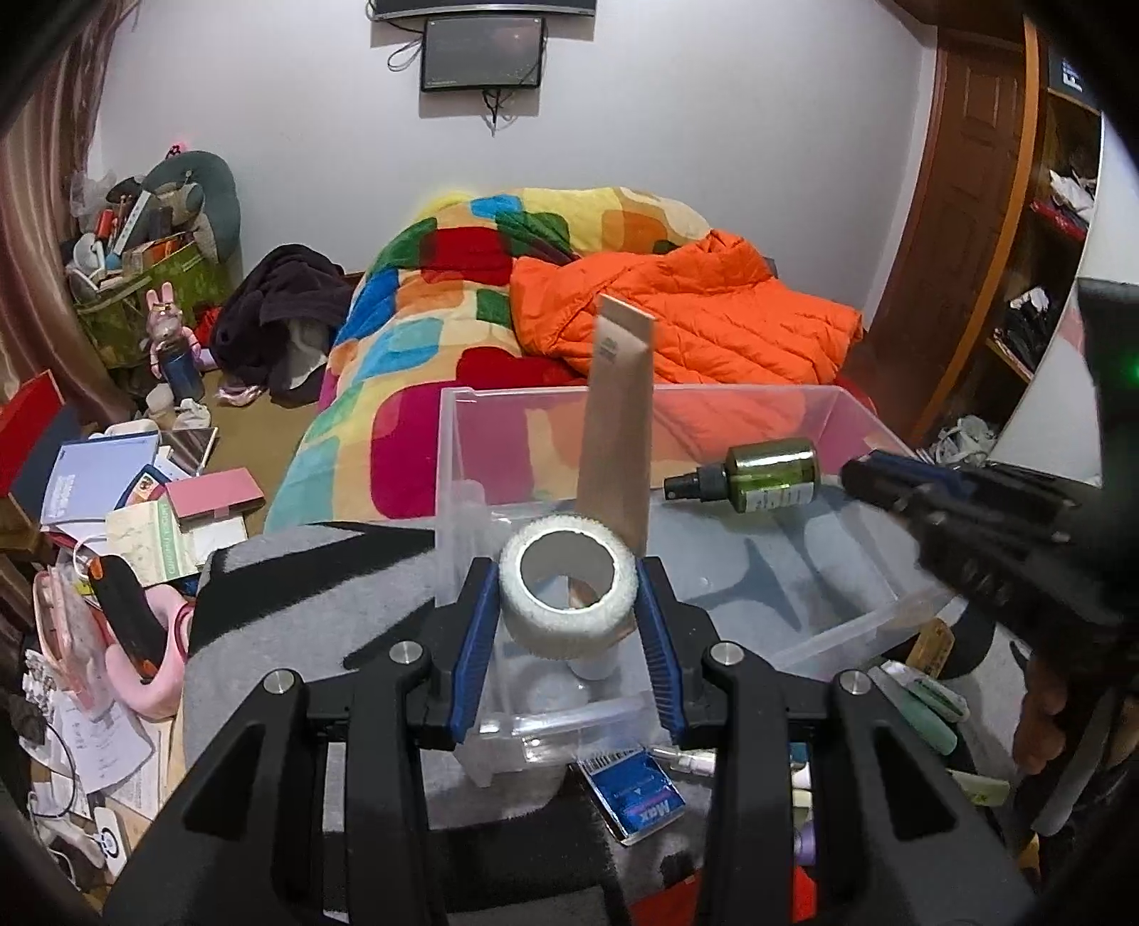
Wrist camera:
[request] Point to the colourful quilt.
[reply] column 428, row 342
[request] Give a pixel on the blue packet, and its distance along the optical axis in centimetres.
[reply] column 634, row 791, 13.0 centimetres
[request] Where in the image do you see an orange jacket, and how far from the camera (in centimetres)?
[reply] column 698, row 314, 51.5 centimetres
[request] Point to a green spray bottle.
[reply] column 755, row 476
